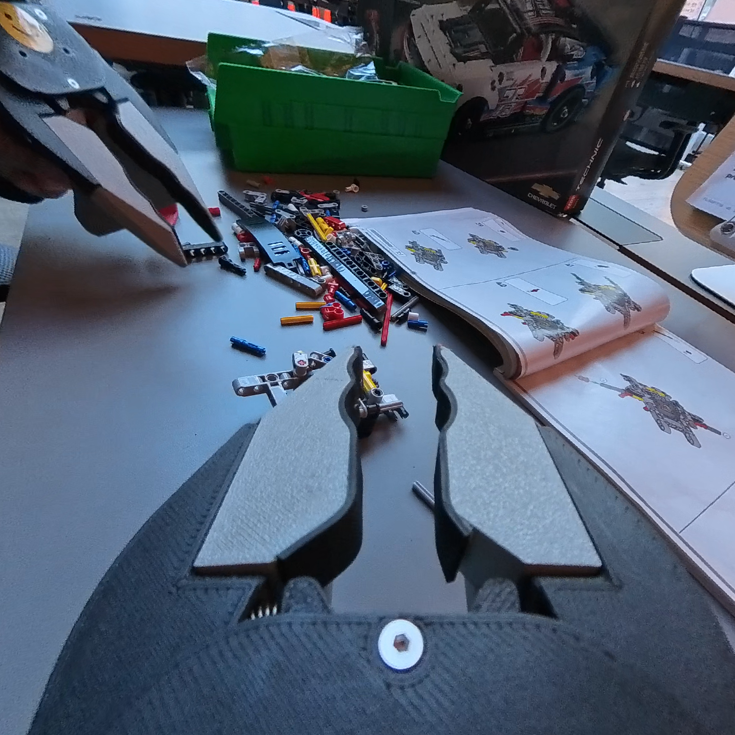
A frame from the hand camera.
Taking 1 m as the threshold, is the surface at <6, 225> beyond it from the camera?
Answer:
Yes.
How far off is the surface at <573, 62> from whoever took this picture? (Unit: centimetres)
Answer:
Approximately 43.5 cm.
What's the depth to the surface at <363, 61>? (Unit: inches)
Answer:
Close to 23.3 in.
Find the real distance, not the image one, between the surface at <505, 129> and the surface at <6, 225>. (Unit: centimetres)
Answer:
Close to 197.0 cm.
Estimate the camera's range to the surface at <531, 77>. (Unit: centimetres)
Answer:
I'd say 47.8 cm.
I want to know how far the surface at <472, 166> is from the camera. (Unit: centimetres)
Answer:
58.4 cm, roughly.
